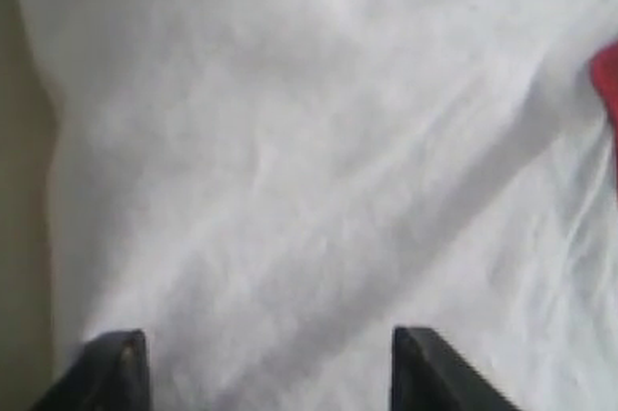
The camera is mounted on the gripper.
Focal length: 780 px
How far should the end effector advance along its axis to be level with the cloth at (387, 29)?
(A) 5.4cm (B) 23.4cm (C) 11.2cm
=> A
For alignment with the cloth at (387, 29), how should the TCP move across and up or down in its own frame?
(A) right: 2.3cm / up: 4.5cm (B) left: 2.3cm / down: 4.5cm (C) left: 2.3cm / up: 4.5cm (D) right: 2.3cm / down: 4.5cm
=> A
